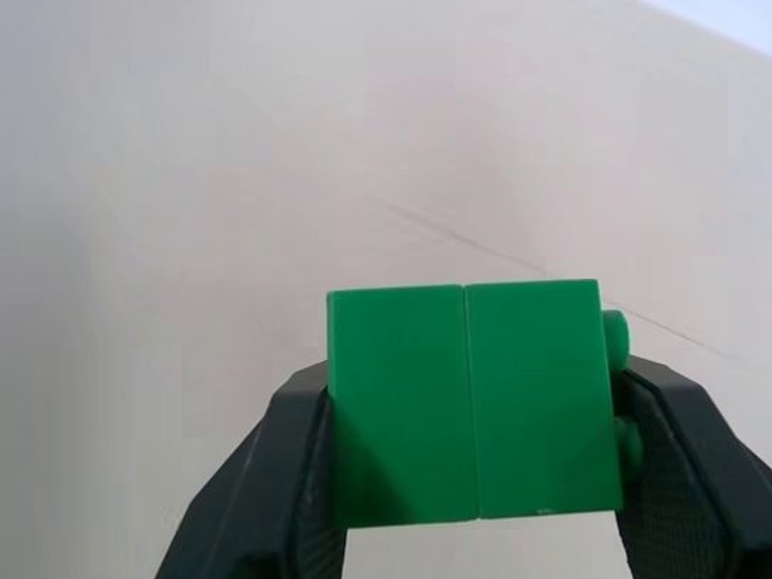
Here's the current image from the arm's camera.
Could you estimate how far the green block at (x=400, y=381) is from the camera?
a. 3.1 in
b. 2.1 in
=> a
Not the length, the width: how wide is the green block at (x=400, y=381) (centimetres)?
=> 1.9 cm
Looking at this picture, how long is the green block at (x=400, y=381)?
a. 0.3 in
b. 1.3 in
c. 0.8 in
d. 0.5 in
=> b
